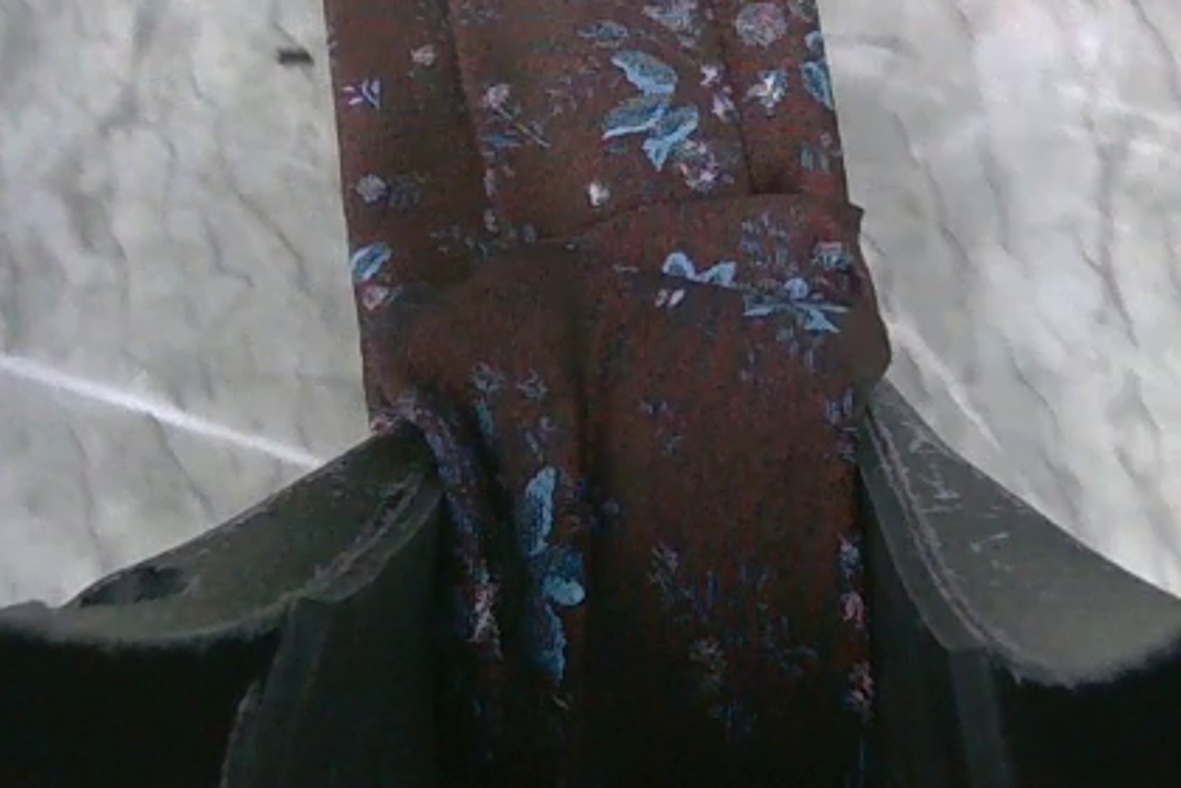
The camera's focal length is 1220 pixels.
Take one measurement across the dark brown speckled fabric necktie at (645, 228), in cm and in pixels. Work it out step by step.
Physical span ~ 6.4 cm
Edge pixels: (358, 283), (844, 191)
Span in pixels = sqrt((844 - 358)**2 + (283 - 191)**2) = 495 px
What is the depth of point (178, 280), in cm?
16.7
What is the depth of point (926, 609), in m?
0.074
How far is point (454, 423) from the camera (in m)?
0.112
